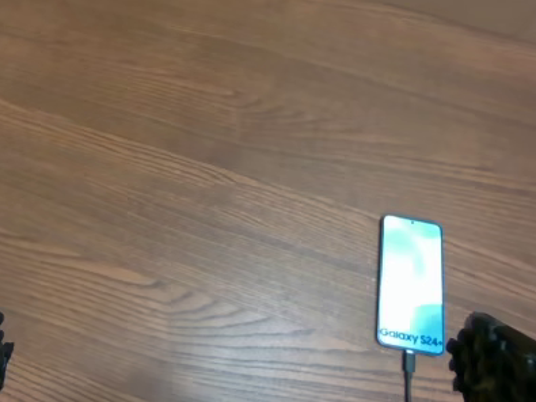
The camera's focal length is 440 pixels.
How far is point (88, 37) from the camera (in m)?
0.646
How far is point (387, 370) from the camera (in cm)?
48.5
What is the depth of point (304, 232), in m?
0.544
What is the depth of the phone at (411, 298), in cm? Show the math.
True size ≈ 15.8 cm
Edge pixels: (411, 217), (411, 349)
Size in the image = 349 − 217 = 132 px
Distance = focal length × true size ÷ size in the image = 440 × 15.8 ÷ 132 = 52.7 cm
